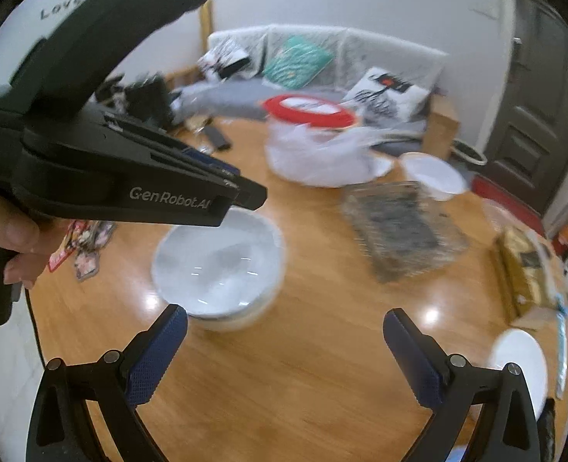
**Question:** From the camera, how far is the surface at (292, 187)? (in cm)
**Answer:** 39.4cm

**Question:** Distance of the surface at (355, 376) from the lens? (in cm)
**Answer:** 19.1cm

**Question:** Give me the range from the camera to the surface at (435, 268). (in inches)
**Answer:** 10.9in

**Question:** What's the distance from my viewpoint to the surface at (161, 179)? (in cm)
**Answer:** 6.2cm

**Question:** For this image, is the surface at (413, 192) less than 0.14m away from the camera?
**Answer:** no

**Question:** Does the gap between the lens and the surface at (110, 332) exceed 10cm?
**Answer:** yes

